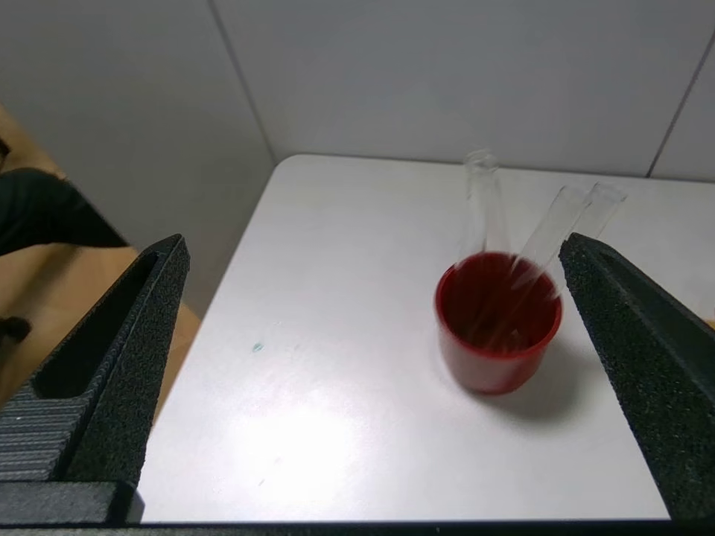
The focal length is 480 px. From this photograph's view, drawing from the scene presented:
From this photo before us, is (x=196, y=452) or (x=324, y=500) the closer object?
(x=324, y=500)

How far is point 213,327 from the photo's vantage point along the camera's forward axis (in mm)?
456

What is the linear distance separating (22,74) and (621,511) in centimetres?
76.4

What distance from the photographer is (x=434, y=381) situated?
0.395 m

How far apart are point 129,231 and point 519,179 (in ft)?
2.367

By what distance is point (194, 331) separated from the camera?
4.332ft

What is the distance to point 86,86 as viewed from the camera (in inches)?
22.59

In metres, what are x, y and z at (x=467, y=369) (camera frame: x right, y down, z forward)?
(0.078, 0.072, 0.345)

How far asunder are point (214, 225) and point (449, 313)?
53.4 cm

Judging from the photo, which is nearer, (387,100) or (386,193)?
(387,100)

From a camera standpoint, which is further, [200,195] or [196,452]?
[200,195]

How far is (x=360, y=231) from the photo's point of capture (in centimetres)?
49.5

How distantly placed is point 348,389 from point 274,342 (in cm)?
8.4

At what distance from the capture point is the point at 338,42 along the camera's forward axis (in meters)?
0.435

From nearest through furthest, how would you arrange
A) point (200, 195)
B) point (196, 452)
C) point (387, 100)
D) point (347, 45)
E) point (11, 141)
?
1. point (196, 452)
2. point (347, 45)
3. point (387, 100)
4. point (200, 195)
5. point (11, 141)

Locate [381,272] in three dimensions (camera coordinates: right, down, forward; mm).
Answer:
(23, 4, 462)

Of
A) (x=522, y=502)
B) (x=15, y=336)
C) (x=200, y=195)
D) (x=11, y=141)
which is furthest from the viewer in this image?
(x=11, y=141)

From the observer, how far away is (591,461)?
346 millimetres

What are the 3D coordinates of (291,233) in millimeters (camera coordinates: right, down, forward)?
(-70, -37, 506)

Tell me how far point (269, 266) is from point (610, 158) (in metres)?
0.349

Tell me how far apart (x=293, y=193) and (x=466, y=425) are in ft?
1.011

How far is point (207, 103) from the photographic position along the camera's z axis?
1.789 ft

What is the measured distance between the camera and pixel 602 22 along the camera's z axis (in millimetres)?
365
